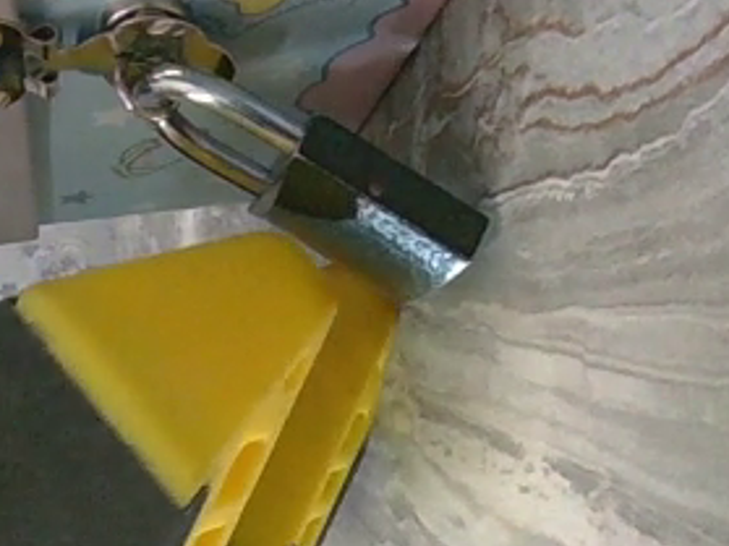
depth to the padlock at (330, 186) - 13.6 centimetres
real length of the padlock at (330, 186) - 5.1 centimetres
